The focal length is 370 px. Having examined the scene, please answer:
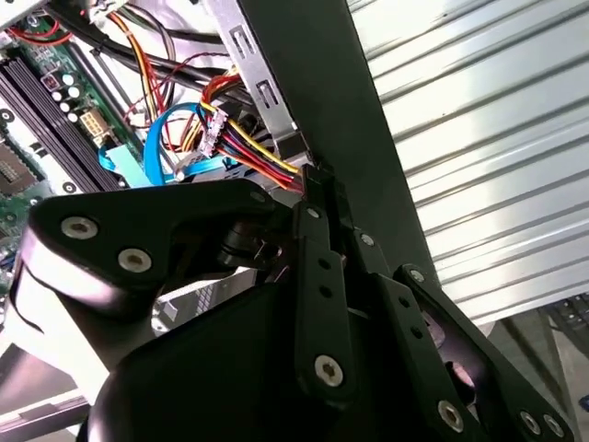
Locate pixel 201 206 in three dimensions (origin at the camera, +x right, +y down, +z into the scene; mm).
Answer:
(-24, -3, 96)

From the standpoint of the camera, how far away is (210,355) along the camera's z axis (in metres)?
0.066

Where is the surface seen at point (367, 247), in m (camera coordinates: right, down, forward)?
(0.025, 0.009, 0.121)

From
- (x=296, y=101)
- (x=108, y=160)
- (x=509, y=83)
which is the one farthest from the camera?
(x=509, y=83)

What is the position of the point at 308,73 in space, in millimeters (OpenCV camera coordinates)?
(6, -58, 145)

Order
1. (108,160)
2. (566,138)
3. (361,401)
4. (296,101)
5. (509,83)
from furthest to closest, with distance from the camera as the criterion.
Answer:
(566,138) → (509,83) → (108,160) → (296,101) → (361,401)

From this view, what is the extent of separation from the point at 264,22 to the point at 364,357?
12.0cm

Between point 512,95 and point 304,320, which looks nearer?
point 304,320

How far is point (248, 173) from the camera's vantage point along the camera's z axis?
0.786ft

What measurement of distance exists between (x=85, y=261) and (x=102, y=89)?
11.31 inches

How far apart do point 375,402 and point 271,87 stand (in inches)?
4.85

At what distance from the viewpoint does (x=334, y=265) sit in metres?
0.095

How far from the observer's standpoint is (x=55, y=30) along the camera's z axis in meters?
0.268

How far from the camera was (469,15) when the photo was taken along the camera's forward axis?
0.289 metres

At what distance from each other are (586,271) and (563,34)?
288 mm

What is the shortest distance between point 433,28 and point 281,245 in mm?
270

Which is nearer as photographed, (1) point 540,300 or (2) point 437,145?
(2) point 437,145

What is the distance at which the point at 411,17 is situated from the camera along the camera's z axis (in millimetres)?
288

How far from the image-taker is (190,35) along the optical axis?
285mm

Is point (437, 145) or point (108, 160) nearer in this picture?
point (108, 160)

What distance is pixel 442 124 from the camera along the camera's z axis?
0.337 metres

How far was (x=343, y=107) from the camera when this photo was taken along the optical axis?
0.152 metres

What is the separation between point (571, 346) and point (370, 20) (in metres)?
0.684
